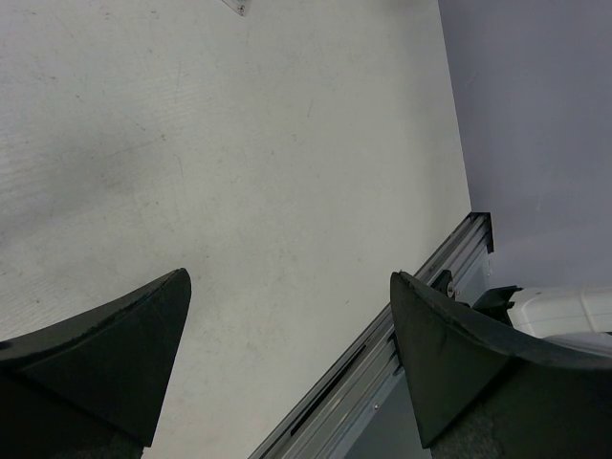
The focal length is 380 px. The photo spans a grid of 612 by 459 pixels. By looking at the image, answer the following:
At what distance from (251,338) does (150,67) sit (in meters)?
0.26

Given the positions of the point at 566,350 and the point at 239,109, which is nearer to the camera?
the point at 566,350

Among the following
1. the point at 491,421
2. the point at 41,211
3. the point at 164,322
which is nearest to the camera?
the point at 491,421

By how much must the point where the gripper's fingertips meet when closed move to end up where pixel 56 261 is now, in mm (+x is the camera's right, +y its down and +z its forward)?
(-163, 2, 104)

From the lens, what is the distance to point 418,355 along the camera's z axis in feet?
0.38

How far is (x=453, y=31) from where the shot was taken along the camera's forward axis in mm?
691

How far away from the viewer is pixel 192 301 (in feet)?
1.07

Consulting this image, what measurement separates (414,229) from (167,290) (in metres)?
0.53

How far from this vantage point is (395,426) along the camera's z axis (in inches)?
22.94

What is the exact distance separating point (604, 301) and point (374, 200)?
0.980ft

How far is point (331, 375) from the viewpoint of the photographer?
0.46 meters

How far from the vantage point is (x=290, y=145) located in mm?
402

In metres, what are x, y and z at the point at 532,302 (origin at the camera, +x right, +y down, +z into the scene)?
(0.306, 0.093, 0.500)

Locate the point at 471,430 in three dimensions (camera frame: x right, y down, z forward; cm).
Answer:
(3.5, 4.1, 7.8)

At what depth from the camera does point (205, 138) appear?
1.082 ft

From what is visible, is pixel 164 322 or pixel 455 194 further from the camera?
pixel 455 194

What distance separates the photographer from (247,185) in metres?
0.36

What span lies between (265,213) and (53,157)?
0.19m

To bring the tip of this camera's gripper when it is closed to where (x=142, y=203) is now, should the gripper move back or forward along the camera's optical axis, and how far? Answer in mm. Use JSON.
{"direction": "forward", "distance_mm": 144}

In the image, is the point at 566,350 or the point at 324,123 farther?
the point at 324,123

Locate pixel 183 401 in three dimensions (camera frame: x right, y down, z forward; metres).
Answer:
(-0.105, 0.145, 0.324)

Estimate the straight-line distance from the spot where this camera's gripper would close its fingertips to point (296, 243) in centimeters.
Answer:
26.5

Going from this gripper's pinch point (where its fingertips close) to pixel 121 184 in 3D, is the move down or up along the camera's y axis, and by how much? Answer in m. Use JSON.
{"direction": "up", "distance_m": 0.054}

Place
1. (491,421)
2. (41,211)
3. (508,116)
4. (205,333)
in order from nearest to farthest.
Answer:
(491,421) → (41,211) → (205,333) → (508,116)

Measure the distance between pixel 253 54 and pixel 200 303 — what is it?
0.24m

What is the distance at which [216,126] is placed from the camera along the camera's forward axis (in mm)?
338

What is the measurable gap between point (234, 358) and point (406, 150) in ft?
1.30
